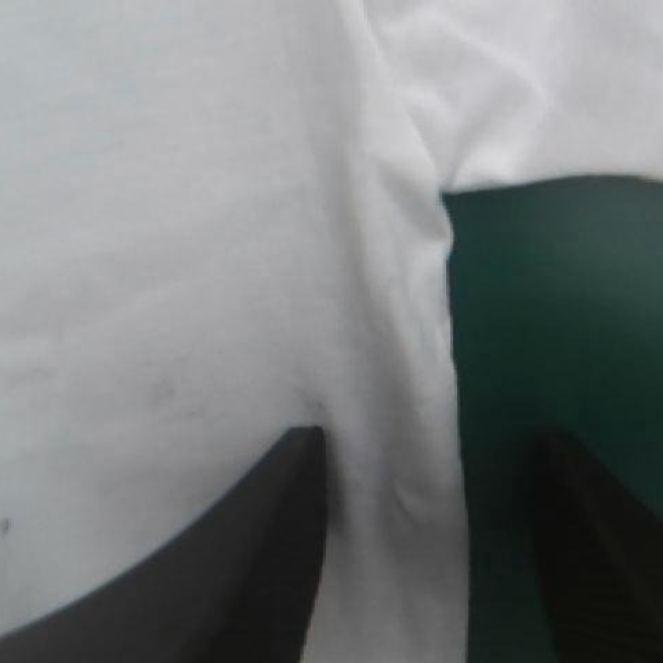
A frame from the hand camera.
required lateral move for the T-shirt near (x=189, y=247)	left
